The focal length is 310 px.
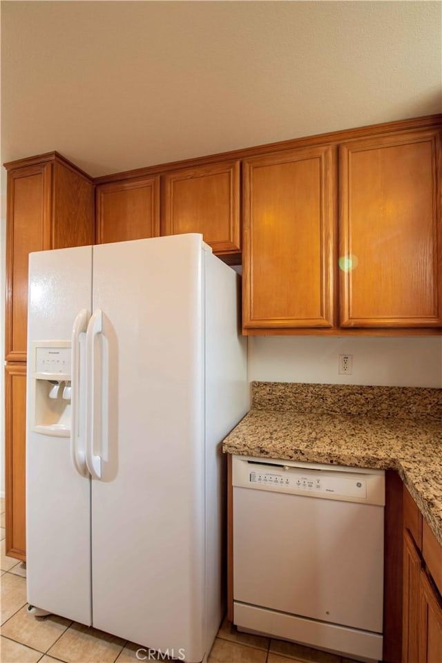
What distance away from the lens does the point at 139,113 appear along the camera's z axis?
1441 millimetres

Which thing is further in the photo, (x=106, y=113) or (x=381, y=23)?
(x=106, y=113)

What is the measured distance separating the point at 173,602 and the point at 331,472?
0.80 metres

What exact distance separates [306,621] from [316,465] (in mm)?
667

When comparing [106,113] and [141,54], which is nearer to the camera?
[141,54]

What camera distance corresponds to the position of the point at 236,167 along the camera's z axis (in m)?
1.74

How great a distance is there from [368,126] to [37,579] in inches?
106

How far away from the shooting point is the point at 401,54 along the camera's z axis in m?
1.14

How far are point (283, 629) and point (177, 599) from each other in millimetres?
508

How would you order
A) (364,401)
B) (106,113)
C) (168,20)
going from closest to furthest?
(168,20)
(106,113)
(364,401)

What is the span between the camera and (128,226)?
1943 mm

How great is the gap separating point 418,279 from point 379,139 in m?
0.72

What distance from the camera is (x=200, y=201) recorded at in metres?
1.81

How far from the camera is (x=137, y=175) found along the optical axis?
1928mm

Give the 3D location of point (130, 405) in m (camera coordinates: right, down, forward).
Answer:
(-0.37, 0.30, 1.28)

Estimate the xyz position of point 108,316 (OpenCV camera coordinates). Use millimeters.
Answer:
(-480, -63, 1323)

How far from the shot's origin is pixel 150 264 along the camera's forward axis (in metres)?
1.26

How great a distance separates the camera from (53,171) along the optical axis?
1.74 metres

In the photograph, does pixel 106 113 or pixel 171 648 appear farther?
pixel 106 113

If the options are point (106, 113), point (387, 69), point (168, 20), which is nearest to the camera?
point (168, 20)

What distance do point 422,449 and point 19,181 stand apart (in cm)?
249

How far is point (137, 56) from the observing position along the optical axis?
1.14m

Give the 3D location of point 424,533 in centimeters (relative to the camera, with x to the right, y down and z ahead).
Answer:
(63, 63, 96)
